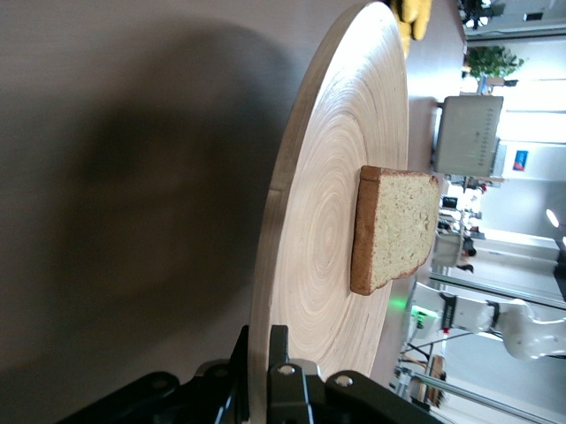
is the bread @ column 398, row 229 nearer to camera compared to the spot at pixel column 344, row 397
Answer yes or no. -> No
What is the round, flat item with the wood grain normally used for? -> Cutting or serving food
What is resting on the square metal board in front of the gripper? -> The board is round and looks wooden, not square and metal, and a slice of bread is on it.
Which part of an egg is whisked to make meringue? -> The white
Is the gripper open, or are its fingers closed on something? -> The gripper looks closed, with its fingers on either side of the board's edge.
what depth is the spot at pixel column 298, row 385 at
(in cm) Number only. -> 10.9
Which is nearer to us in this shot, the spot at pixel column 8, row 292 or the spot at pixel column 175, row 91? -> spot at pixel column 8, row 292
